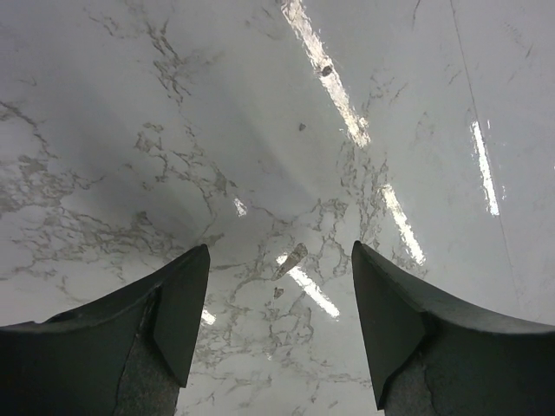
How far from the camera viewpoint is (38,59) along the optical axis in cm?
10.1

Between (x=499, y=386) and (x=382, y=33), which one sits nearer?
(x=499, y=386)

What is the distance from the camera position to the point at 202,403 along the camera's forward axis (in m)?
0.22

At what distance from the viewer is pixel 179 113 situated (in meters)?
0.12

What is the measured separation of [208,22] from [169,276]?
3.19 inches

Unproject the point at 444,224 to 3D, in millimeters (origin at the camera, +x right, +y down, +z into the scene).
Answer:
(91, 9, 191)

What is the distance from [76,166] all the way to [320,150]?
93 millimetres

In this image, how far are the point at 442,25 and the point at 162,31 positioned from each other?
0.337 feet

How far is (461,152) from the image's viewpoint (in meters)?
0.17

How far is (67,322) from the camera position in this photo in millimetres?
67

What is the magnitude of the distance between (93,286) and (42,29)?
0.336 ft

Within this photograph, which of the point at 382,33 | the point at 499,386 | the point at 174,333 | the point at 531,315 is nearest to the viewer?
the point at 499,386

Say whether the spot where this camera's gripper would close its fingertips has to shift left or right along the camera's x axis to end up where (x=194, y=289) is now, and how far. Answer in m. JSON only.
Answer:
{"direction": "left", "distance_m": 0.031}

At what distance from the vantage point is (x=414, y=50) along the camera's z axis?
0.13 m

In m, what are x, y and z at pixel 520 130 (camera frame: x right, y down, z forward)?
(0.119, -0.040, 0.168)

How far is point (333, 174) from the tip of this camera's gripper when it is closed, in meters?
0.04

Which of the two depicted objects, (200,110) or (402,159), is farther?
(402,159)

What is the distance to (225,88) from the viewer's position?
12.0 cm

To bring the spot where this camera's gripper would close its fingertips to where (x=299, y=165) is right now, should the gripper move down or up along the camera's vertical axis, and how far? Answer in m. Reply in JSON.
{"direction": "up", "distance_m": 0.037}

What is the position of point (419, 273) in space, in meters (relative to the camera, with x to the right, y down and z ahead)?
(0.085, 0.040, 0.209)

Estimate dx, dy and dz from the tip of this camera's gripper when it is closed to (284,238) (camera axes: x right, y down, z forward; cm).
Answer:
(0.3, -0.4, 1.6)

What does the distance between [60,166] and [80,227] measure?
2.6 centimetres

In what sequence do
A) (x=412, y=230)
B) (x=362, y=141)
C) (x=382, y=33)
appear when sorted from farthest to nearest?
(x=412, y=230), (x=362, y=141), (x=382, y=33)

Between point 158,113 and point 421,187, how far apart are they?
0.13 m

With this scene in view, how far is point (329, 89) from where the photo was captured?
131mm

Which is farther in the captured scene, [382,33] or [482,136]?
[482,136]

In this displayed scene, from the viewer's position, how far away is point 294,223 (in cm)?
16.1
